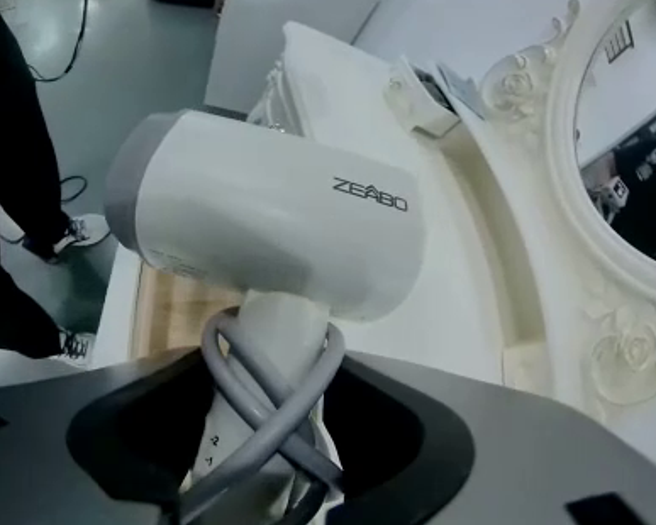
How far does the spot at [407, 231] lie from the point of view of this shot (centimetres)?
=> 9.7 centimetres
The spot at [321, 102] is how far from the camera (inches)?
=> 13.9 inches
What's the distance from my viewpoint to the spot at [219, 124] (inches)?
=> 3.3 inches
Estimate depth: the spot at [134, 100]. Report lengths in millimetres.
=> 913 millimetres
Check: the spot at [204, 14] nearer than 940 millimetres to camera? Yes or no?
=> no
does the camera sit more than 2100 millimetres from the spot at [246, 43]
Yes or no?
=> no
